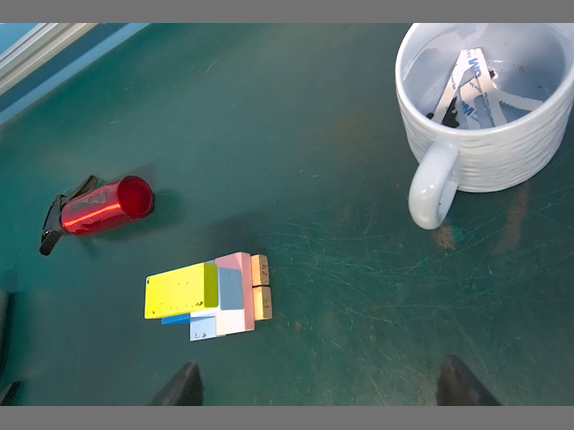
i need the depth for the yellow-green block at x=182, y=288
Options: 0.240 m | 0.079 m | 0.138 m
0.240 m

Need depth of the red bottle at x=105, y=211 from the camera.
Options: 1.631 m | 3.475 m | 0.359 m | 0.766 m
0.359 m

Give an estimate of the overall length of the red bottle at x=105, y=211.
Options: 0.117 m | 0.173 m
0.117 m

